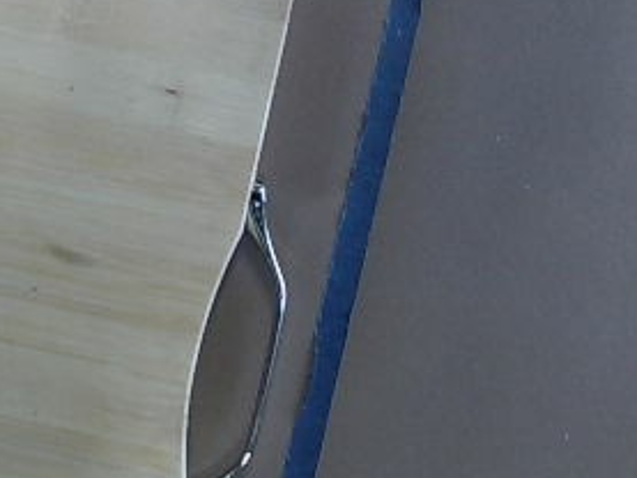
the spot at pixel (559,352) depth estimate - 35 centimeters.
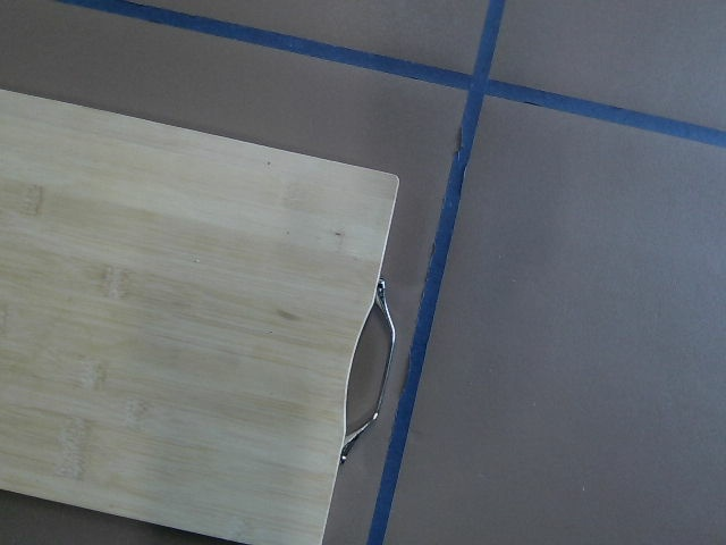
the spot at pixel (449,305) depth estimate - 34 centimeters.
